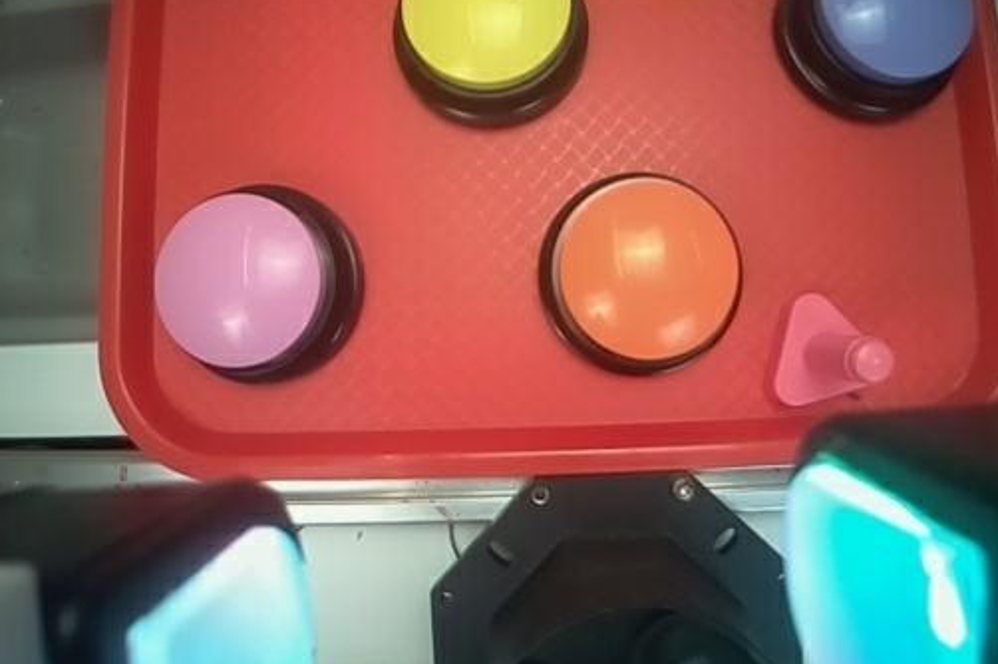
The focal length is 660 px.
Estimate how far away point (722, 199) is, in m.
0.295
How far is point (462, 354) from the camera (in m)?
0.289
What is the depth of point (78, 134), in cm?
29.8
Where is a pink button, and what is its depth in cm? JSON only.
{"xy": [241, 279], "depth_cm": 25.4}
